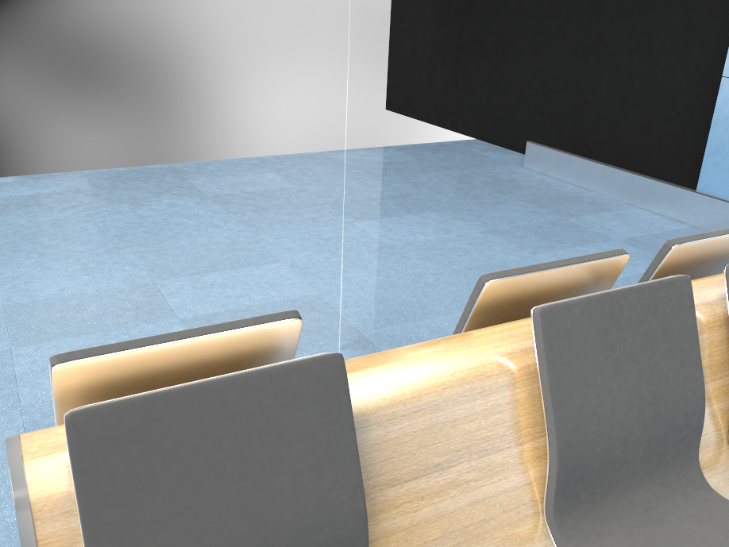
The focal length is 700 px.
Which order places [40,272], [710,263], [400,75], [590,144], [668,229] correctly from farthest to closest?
1. [400,75]
2. [590,144]
3. [668,229]
4. [40,272]
5. [710,263]

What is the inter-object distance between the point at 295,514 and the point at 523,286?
829 millimetres

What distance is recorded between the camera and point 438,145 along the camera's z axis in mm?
7318

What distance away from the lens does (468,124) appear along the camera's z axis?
7801mm

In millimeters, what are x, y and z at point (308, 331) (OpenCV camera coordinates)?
(-265, 274, 3326)

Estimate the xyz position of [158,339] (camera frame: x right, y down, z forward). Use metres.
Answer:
(-0.39, 0.13, 1.33)

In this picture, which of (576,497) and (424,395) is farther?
(576,497)

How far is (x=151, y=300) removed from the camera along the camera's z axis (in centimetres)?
357

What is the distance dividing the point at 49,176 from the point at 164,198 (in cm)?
117

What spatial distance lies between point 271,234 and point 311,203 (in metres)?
0.75

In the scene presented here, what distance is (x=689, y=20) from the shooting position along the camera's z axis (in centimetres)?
529

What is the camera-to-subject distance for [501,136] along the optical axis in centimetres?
735

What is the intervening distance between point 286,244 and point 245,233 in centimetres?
34

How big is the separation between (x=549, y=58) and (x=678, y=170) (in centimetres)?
174

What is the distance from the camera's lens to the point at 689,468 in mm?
1796

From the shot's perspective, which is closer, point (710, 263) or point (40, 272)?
point (710, 263)

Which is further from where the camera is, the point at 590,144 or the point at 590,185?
the point at 590,144

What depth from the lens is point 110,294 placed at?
3607 millimetres

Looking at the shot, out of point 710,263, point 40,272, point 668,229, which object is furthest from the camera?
point 668,229

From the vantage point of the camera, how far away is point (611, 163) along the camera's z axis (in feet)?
20.1

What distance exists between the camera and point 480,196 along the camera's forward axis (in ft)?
18.4

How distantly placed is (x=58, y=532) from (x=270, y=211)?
398cm

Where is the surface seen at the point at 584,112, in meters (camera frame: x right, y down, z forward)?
(1.96, -1.44, 6.31)
